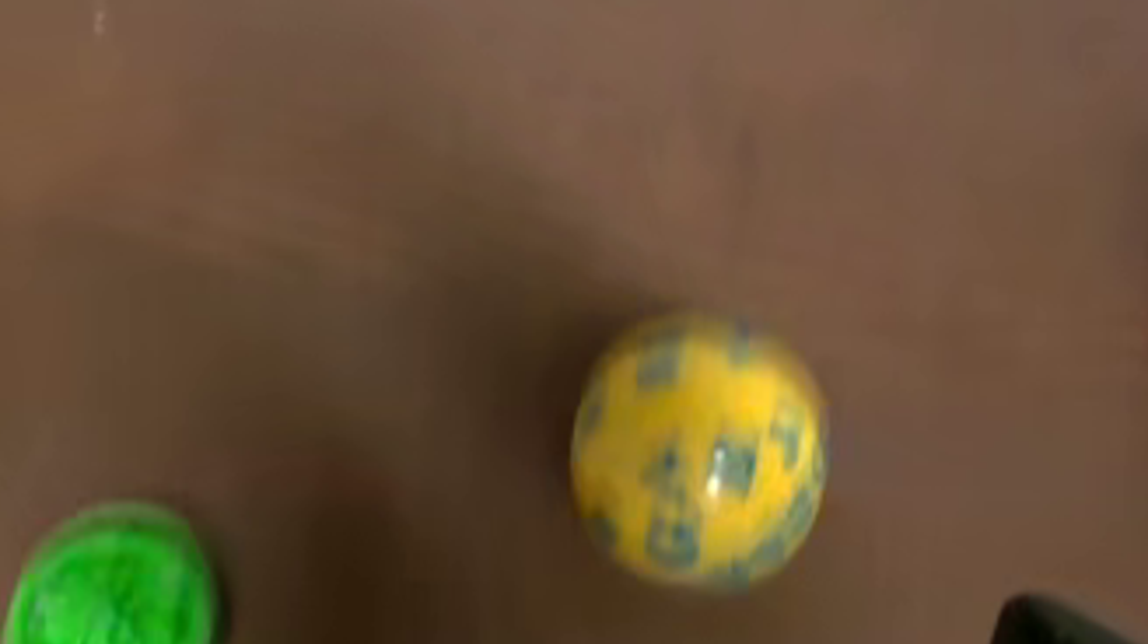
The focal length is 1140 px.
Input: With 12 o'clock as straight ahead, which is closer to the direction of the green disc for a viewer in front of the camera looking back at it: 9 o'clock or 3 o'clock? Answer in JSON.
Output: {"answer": "3 o'clock"}
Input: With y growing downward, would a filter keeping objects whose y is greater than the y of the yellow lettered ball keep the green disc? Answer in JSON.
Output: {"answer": "yes"}
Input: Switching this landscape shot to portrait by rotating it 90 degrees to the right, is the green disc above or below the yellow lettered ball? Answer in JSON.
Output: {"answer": "above"}
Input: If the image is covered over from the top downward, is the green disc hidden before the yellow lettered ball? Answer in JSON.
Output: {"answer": "no"}
